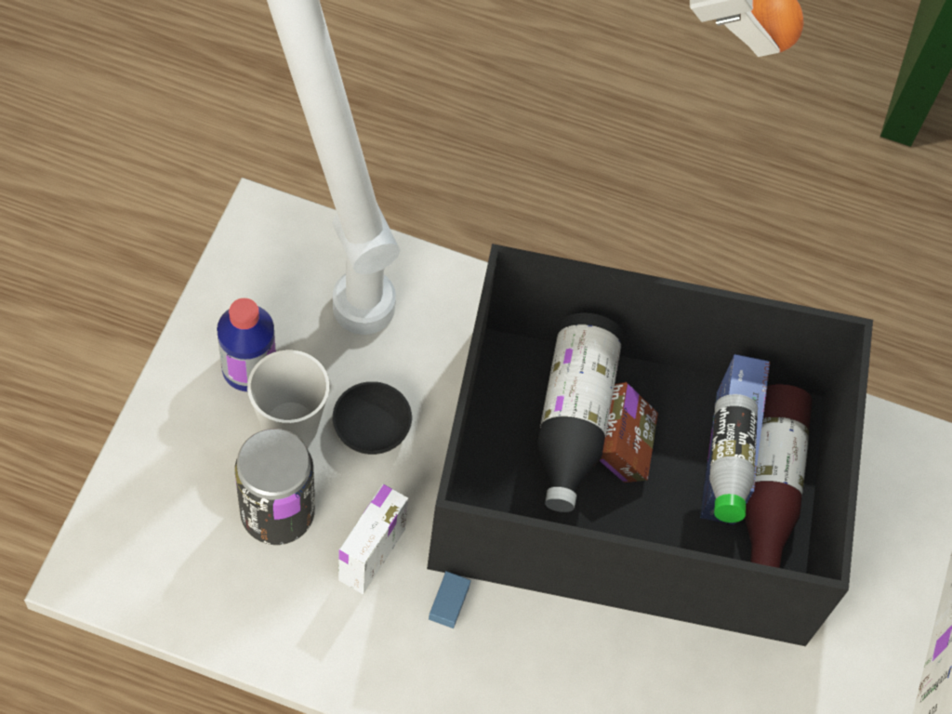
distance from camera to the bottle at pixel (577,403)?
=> The camera is 177 centimeters from the bottle at pixel (577,403).
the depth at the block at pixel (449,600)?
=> The depth is 176 centimeters.
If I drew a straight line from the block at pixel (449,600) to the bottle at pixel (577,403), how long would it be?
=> About 24 centimeters apart.
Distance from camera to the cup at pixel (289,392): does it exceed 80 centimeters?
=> yes
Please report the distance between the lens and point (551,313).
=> It's roughly 187 centimeters from the lens.
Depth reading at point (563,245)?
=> Depth: 282 centimeters.
